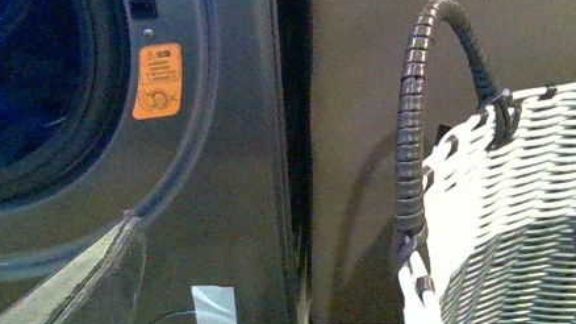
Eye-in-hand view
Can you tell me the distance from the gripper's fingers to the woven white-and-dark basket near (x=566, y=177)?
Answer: about 334 millimeters
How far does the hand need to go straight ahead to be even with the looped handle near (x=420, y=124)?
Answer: about 107 millimeters
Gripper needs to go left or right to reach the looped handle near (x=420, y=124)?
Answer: right
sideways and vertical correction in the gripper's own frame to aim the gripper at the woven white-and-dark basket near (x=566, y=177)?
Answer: right 182 millimeters, then down 165 millimeters
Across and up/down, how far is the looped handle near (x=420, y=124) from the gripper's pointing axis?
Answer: right 40 millimeters, then down 45 millimeters
